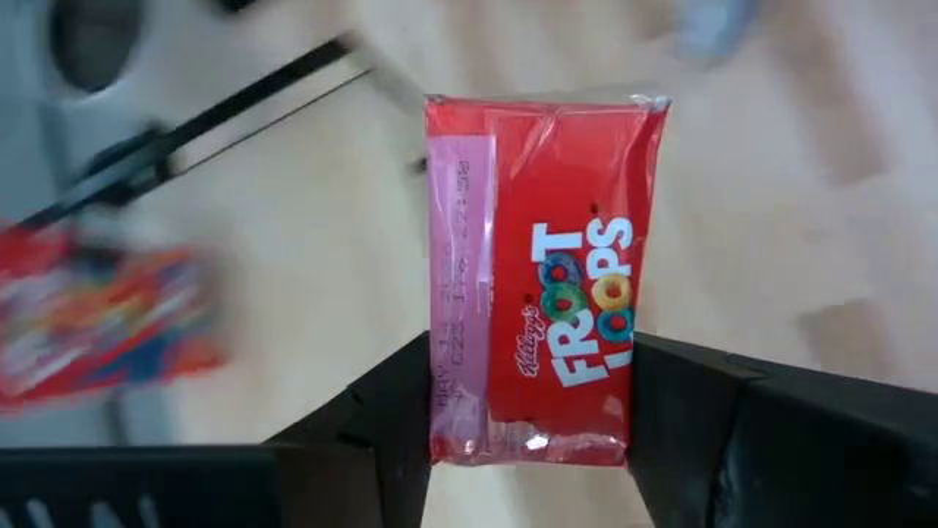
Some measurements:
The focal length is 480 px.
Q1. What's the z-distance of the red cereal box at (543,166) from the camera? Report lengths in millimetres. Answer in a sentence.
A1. The z-distance from the camera to the red cereal box at (543,166) is 81 millimetres.

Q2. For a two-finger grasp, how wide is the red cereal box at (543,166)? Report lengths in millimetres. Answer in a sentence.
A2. A gripper closing on the red cereal box at (543,166) needs an opening of about 36 millimetres.

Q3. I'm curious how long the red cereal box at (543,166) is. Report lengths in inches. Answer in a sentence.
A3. In the real world, the longest dimension of the red cereal box at (543,166) is about 2.5 inches.

